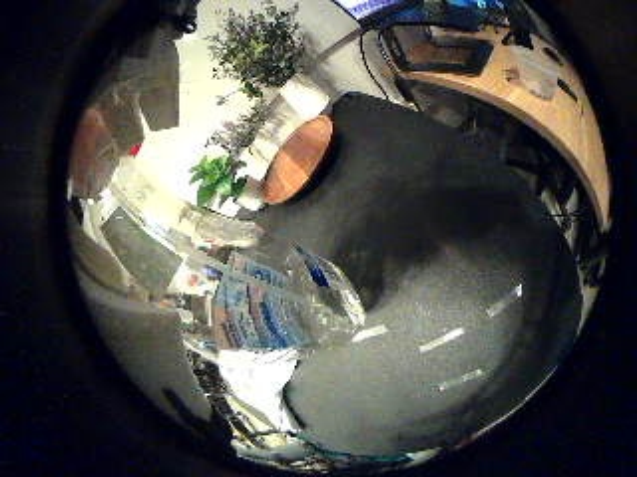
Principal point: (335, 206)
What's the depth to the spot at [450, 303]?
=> Depth: 10.4 cm.
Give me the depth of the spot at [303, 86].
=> I'd estimate 32.1 cm.
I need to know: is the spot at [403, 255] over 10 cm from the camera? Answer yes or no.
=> yes
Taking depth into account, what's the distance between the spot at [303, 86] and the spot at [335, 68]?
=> Just about 19.4 cm.
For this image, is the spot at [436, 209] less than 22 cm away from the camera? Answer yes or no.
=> yes
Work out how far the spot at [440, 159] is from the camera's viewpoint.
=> 17.0 cm from the camera.
